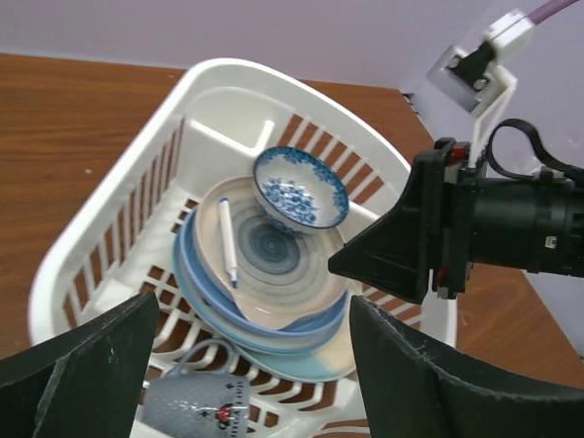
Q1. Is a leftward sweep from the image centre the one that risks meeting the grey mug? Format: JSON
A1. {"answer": "yes"}

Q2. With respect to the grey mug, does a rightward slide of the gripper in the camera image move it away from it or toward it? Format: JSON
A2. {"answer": "away from it"}

